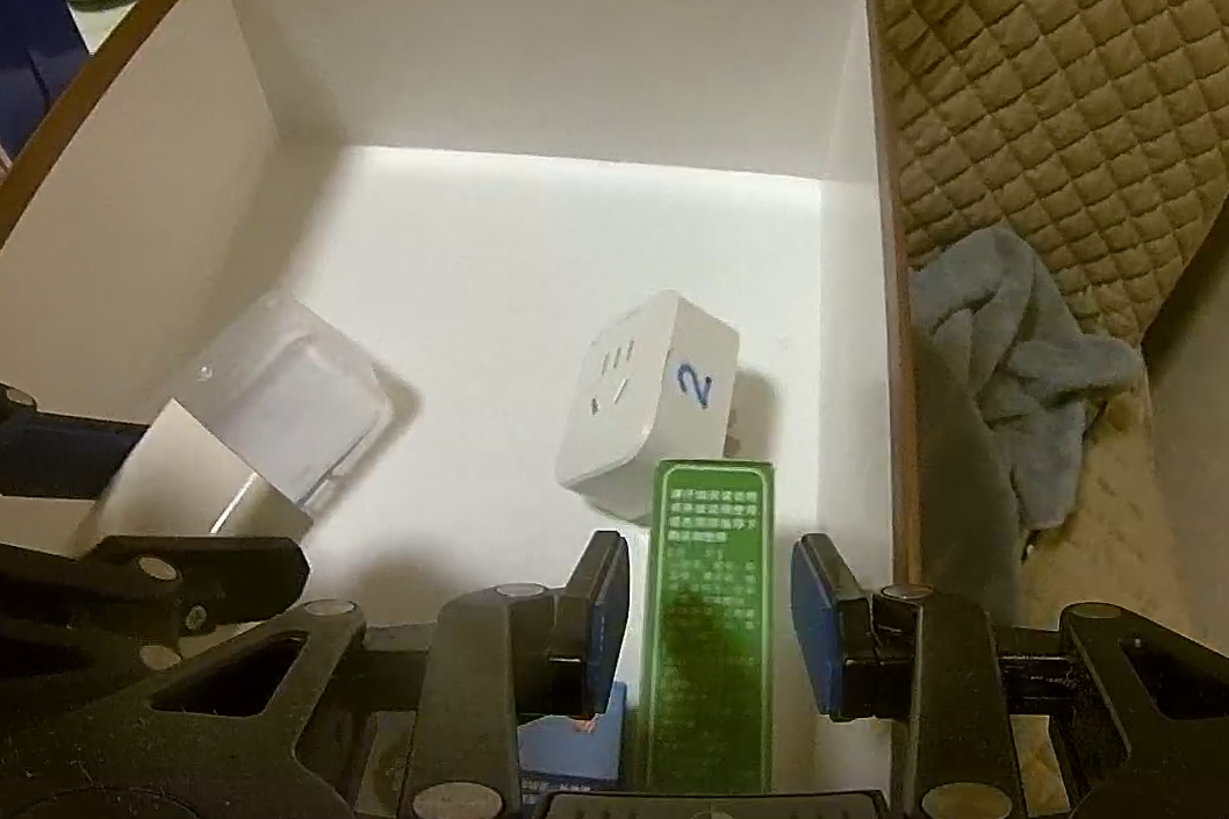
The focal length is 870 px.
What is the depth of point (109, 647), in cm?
9.3
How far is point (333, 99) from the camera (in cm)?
32.6
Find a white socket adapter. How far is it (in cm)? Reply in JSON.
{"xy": [651, 403], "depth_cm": 23.0}
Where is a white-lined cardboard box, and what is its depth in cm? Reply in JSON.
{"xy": [540, 43], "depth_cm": 30.0}
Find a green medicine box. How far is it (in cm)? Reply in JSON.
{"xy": [711, 624], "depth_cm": 19.2}
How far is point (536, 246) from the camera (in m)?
0.325
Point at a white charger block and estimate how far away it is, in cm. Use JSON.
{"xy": [180, 485], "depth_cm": 15.6}
